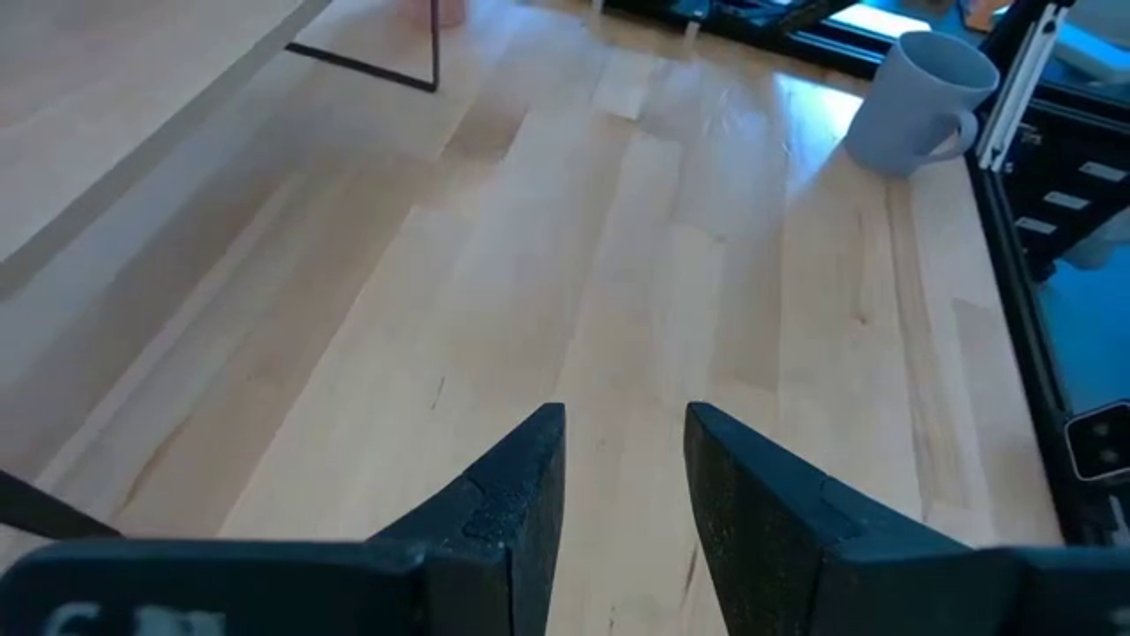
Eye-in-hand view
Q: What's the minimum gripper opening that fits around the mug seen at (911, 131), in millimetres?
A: About 95 mm.
